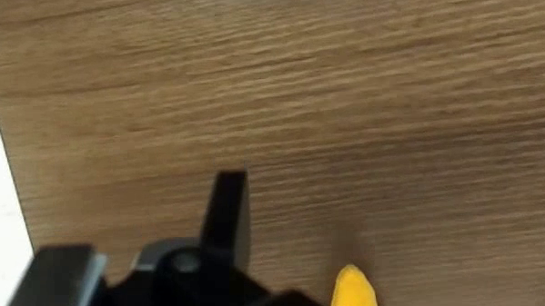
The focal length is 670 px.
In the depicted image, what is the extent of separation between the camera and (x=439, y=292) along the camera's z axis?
0.34 m

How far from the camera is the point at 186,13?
12.20 inches

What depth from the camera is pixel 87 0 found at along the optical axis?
0.31 meters

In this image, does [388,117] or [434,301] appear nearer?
[388,117]

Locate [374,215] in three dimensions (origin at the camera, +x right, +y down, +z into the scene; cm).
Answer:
(5.0, 3.1, 32.8)

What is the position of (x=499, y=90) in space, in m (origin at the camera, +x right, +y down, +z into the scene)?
(0.106, -0.029, 0.302)

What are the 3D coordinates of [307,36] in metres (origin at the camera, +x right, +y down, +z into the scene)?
(0.016, -0.054, 0.306)

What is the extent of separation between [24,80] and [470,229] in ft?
0.75

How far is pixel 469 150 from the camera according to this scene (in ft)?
1.03

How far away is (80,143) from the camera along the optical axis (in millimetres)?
335

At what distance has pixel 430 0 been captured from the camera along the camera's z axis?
11.57 inches

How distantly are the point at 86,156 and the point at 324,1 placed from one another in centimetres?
14.0

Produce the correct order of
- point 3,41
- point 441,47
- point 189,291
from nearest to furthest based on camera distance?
point 189,291 → point 441,47 → point 3,41

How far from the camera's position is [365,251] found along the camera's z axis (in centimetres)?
33.4

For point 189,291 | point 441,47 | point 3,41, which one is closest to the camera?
point 189,291

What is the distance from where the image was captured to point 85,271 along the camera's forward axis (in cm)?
11.4

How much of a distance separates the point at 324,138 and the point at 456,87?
6.7 cm

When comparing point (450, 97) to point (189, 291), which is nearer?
point (189, 291)

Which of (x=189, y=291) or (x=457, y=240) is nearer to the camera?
(x=189, y=291)

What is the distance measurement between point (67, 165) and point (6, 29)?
0.07m

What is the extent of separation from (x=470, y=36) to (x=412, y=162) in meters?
0.07

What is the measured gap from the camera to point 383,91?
1.015ft
